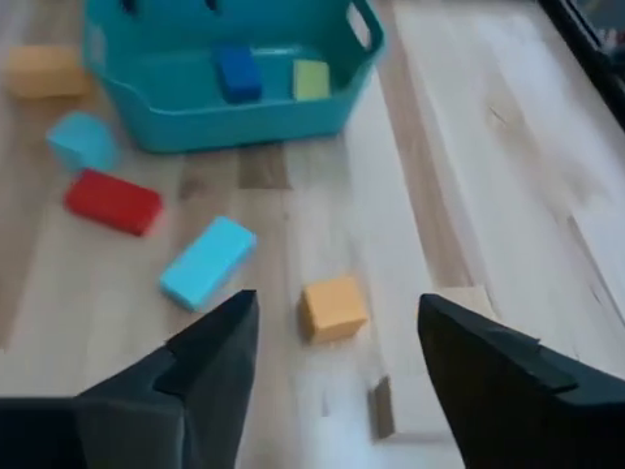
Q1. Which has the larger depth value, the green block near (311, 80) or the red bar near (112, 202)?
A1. That's the green block.

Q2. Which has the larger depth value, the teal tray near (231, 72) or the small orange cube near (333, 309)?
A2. That's the teal tray.

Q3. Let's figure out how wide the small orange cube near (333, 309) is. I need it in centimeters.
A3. About 4.2 centimeters.

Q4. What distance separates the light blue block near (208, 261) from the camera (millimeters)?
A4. Depth: 263 millimeters.

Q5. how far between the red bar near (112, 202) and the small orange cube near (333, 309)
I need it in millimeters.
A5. 164 millimeters or so.

